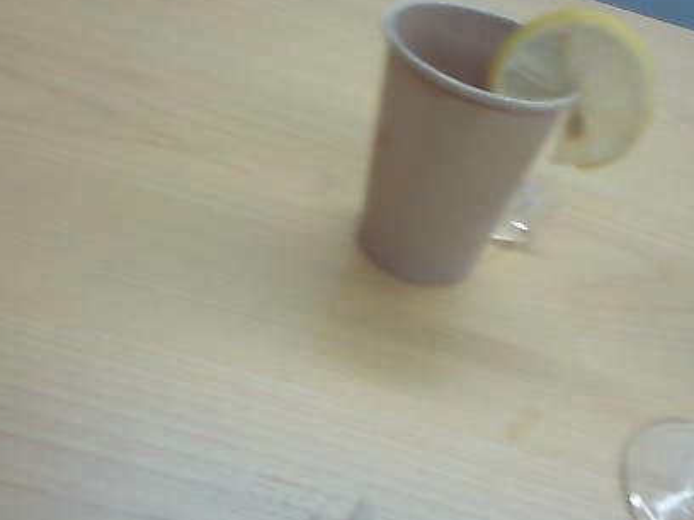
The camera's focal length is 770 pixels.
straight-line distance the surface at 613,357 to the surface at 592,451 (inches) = 2.1
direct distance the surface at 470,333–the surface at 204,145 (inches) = 6.0
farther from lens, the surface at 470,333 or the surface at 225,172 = surface at 225,172
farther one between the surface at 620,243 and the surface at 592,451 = surface at 620,243
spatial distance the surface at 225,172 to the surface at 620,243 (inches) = 7.6
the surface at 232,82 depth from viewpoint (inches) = 16.1
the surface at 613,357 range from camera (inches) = 12.0
